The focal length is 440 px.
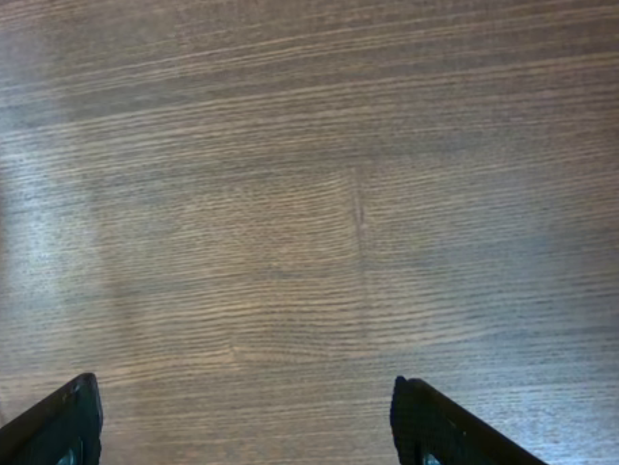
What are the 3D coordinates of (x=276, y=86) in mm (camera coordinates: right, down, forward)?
(-18, -77, 231)

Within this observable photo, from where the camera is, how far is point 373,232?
241mm

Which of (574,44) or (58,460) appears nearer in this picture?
(58,460)

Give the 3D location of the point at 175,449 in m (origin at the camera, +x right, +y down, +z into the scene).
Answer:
(-0.078, 0.126, 0.247)

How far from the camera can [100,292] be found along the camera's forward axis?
0.773 feet

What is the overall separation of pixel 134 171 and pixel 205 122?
47 millimetres

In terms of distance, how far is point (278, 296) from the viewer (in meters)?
0.241

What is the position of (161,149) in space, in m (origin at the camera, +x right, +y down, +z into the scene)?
(-0.080, -0.045, 0.230)

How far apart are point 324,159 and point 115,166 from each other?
11.3cm

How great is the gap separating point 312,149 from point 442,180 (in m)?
0.070

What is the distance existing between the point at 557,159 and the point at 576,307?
0.079 metres

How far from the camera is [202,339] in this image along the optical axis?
241mm

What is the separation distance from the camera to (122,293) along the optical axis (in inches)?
9.31

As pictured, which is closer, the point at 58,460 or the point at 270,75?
the point at 58,460

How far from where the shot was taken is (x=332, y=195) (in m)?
0.238

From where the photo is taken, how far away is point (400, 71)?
23.4 centimetres

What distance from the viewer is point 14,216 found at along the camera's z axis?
22.9 cm

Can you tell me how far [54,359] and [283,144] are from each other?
18.0 cm

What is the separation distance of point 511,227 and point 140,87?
0.211 metres

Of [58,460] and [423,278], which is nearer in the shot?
[58,460]

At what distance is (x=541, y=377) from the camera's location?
0.833 ft
